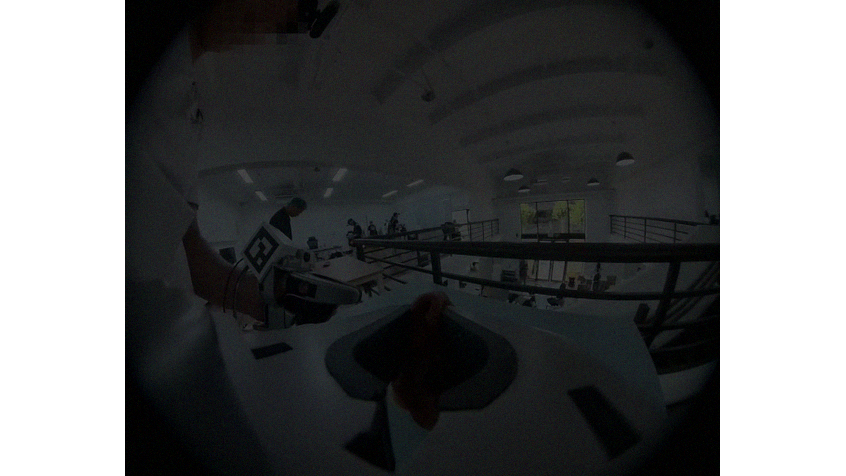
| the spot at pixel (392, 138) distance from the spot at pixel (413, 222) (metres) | 3.96 |
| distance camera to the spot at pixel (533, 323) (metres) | 0.41 |
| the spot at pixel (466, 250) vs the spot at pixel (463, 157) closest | spot at pixel (466, 250) |
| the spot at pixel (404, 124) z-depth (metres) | 2.62 |
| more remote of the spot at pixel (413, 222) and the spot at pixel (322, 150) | spot at pixel (413, 222) |
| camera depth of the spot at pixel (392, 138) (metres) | 2.40 |
